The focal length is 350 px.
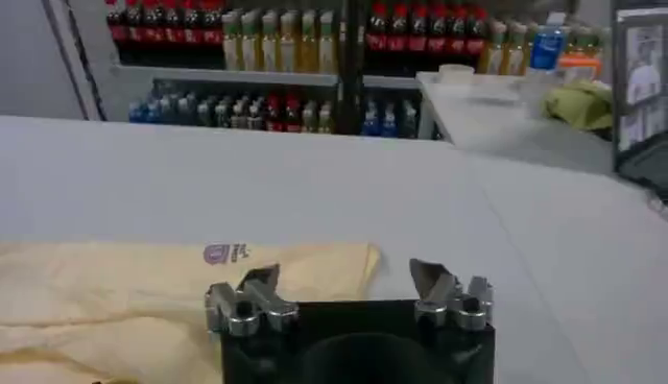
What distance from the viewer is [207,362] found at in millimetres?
262

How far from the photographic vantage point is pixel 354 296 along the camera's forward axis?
321 mm

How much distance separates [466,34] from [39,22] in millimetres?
2177

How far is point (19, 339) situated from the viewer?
27.2cm

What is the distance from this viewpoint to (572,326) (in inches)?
11.95

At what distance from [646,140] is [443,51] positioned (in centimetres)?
80.1

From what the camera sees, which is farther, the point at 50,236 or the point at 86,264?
the point at 50,236

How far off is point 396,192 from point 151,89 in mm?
1577

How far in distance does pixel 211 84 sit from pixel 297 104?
1.482ft

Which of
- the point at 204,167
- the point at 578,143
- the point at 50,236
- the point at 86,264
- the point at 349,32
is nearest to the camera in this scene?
the point at 86,264

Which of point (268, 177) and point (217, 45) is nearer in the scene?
point (268, 177)

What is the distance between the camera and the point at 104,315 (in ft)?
0.96

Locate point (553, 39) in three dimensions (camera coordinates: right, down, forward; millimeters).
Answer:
(481, -356, 763)

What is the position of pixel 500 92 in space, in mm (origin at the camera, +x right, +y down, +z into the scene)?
(453, -296, 959)

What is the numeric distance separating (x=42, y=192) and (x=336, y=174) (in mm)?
395

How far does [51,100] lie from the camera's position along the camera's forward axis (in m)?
2.06

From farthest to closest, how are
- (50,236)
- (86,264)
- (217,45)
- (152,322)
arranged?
(217,45) → (50,236) → (86,264) → (152,322)

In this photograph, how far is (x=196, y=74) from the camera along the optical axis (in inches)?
51.64

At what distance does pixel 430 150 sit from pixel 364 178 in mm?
164

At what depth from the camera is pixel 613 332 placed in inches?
11.81

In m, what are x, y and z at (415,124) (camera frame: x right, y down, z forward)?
(0.311, -0.295, 1.382)

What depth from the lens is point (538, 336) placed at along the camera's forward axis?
293mm

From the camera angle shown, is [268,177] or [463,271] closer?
[463,271]
